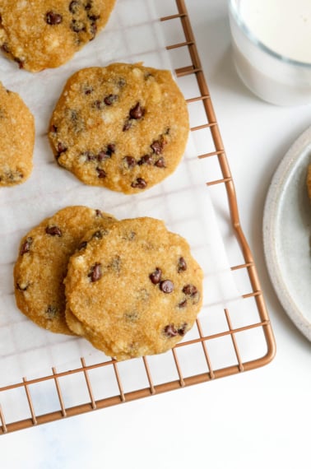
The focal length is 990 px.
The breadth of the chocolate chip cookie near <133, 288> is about 0.073 m.
